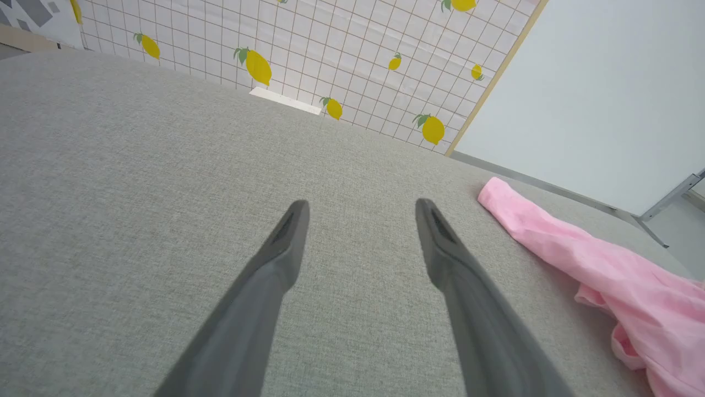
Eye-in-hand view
* **the lemon-print grid screen at [309, 49] camera distance:** 73.6 cm.
* **point [461, 261] to the lemon-print grid screen at [309, 49] straight line:** 78.2 cm.
* **point [461, 261] distance from viewpoint:** 8.0 cm.
* **deeper object, point [256, 134] vs point [553, 43]:** Point [553, 43].
* **Euclidean point [256, 134]–point [321, 63]:** 55.5 cm.
* **point [323, 323] vs point [321, 63] nearer:** Point [323, 323].
* **farther from viewpoint point [439, 381] vs point [246, 60]:** Point [246, 60].
